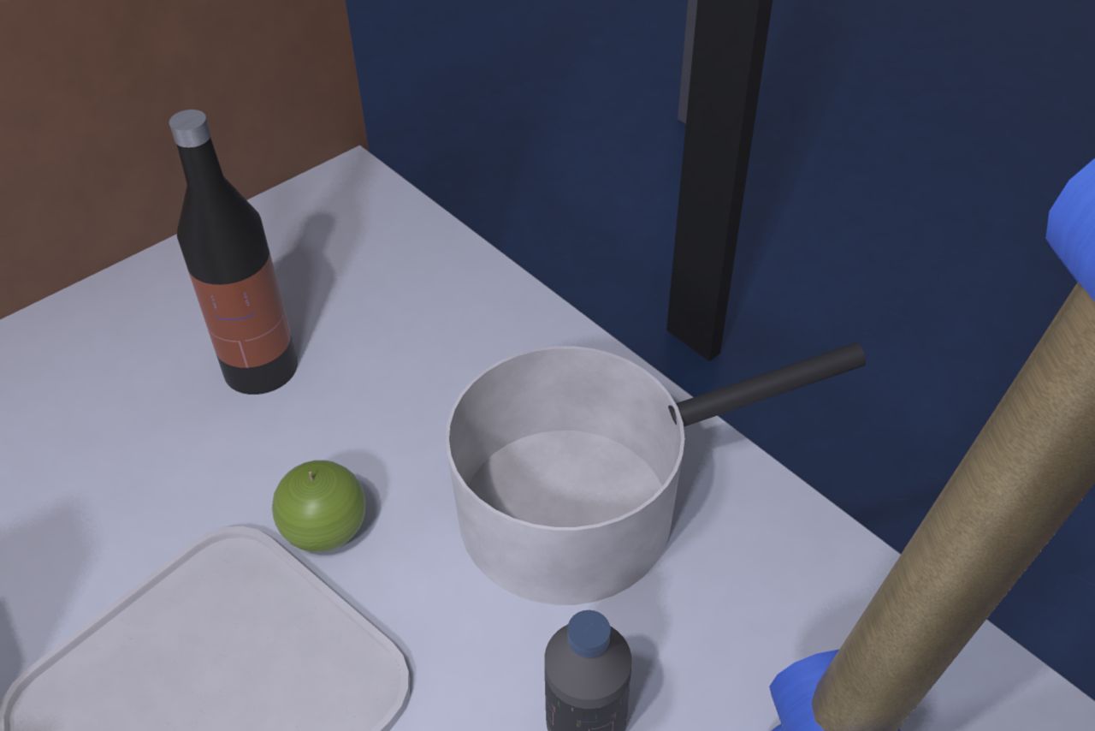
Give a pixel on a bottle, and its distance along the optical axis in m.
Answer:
(231, 268), 0.986 m

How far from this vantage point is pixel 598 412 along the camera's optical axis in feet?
3.400

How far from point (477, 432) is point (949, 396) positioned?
1545 millimetres

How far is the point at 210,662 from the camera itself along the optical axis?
0.900 m

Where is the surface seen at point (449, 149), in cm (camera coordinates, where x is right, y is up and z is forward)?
(-25.7, 56.6, 287.3)

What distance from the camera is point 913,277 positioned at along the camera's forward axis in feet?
8.240

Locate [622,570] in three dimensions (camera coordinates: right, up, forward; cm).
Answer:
(6.3, -17.2, 91.8)

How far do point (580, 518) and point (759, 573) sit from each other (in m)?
0.165

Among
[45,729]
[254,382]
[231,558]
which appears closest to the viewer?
[45,729]

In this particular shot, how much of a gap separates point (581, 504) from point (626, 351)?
20.5 cm

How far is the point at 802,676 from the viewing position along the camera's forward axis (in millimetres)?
735

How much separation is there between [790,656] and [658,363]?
4.781 feet

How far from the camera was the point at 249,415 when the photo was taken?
108.7 cm

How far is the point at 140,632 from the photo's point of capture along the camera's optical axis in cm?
91.9

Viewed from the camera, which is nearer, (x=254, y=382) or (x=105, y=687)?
(x=105, y=687)

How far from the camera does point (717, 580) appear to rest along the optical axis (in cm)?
95.1

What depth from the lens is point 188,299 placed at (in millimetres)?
1204
